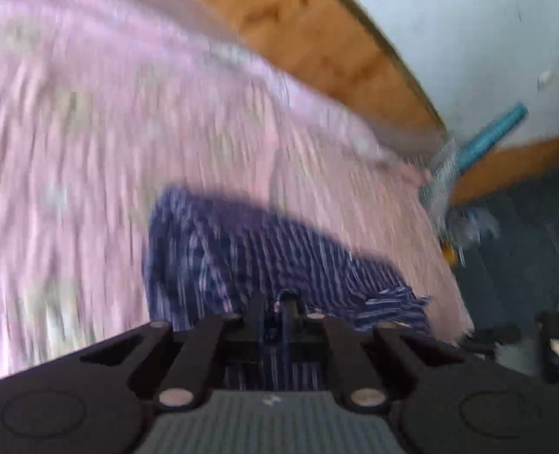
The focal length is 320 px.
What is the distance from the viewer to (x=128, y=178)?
23.4cm

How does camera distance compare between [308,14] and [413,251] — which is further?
[413,251]

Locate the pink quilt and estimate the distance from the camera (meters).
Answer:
(54, 141), 0.195 meters

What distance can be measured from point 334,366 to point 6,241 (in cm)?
18.7

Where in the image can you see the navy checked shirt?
(271, 254)

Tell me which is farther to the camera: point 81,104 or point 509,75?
point 509,75

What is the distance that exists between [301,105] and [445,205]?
719mm

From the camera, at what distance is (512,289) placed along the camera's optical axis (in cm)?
178.6

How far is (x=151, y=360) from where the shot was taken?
7.4cm

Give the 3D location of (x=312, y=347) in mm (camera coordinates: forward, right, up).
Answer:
(97, 10, -37)

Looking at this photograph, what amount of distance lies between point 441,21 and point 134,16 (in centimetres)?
61.9

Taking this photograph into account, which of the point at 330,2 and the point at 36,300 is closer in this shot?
the point at 36,300

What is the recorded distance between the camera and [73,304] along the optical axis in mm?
157

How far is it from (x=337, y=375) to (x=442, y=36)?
2.606 ft

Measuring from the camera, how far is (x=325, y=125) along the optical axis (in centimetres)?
62.8

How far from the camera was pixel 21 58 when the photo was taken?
0.191 m

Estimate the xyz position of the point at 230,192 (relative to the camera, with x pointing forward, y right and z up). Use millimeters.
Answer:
(318, -48, 33)

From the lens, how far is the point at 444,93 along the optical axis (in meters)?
0.787

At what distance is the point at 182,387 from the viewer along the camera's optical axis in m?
0.061

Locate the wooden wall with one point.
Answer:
(293, 19)
